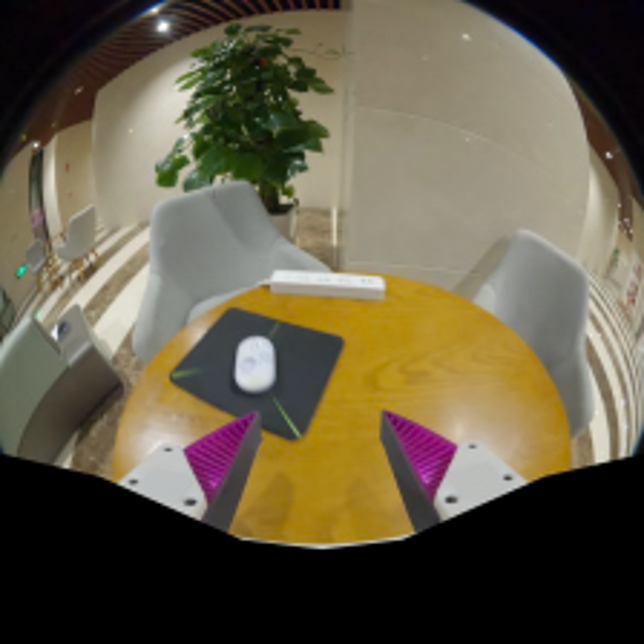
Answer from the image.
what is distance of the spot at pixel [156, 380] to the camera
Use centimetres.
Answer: 34.8
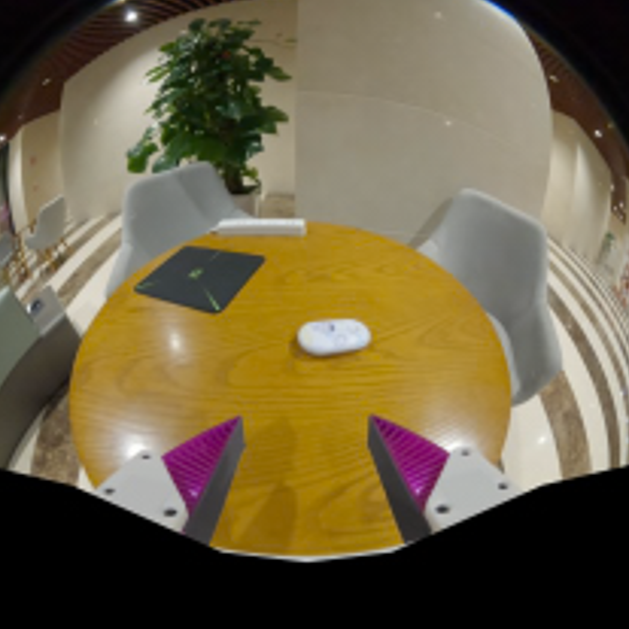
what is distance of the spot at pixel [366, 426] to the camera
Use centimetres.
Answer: 30.1
